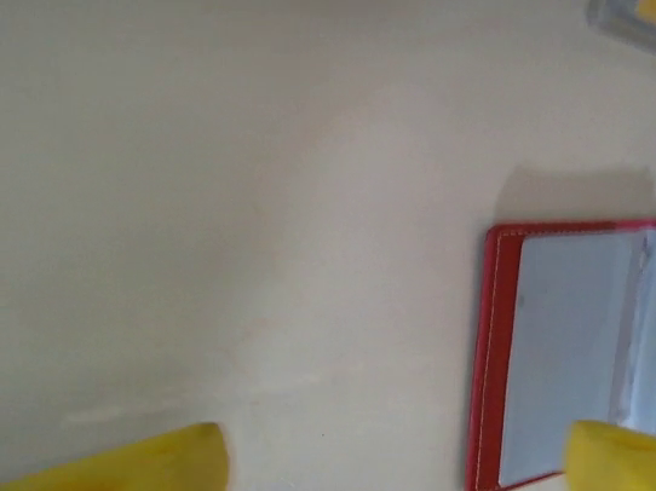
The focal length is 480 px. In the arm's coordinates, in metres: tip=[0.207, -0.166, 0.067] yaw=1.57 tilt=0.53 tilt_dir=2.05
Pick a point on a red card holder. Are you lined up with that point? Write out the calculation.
Red card holder: at (617, 342)
Spot straight below the gripper: (311, 354)
Error right in the picture ≈ 0.121 m
Error up in the picture ≈ -0.016 m, after correcting for the viewing angle (in raw pixels, the point is above the landing spot)
Picture right, in the arm's axes = (cos(yaw), sin(yaw)) = (cos(1.57), sin(1.57)) = (0.001, 1.000)
Picture up, in the arm's axes = (-sin(yaw), cos(yaw)) = (-1.000, 0.001)
Move = error right * picture right + error up * picture up = 0.121 * (0.001, 1.000) + (-0.016) * (-1.000, 0.001) = (0.016, 0.121) m
Target = tip + move = (0.207, -0.166) + (0.016, 0.121) = (0.223, -0.045) m
Distance to move = sqrt(0.016^2 + 0.121^2) = 0.122 m
Lined up (within 0.02 m)? 0.122 >= 0.02, so no
